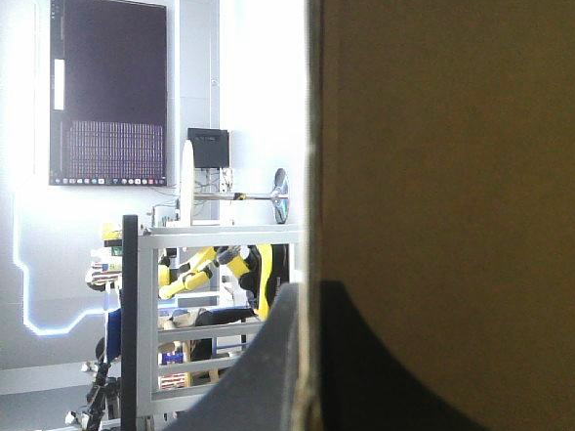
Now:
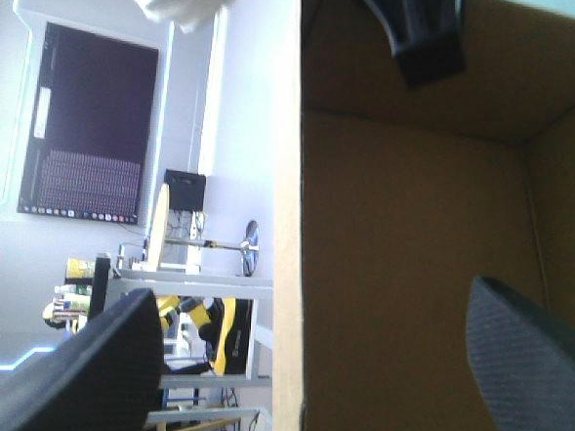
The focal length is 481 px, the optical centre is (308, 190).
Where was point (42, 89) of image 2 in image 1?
[55, 61]
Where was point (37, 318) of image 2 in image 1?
[80, 282]
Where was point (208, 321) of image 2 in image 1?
[247, 270]
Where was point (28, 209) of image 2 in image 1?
[60, 181]
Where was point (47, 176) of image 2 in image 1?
[73, 147]
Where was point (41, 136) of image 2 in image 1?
[61, 108]
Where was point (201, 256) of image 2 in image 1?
[233, 210]
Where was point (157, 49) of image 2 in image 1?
[165, 6]
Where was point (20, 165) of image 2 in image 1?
[46, 138]
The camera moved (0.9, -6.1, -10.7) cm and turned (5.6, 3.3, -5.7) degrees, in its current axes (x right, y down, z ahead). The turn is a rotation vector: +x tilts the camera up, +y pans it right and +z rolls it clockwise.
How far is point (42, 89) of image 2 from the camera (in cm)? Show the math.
In image 1: (55, 61)
Lens distortion: small
Without the rotation = (55, 61) rotated by (-5.6, -3.3, 5.7) degrees = (37, 81)
Parallax in y = 81 - 89 = -8 px, too small to triangulate
Depth ≈ 471.1 cm
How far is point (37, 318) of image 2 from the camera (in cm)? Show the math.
In image 1: (80, 282)
Lens distortion: small
Without the rotation = (80, 282) rotated by (-5.6, -3.3, 5.7) degrees = (29, 309)
Parallax in y = 309 - 318 = -9 px, too small to triangulate
Depth ≈ 417.6 cm
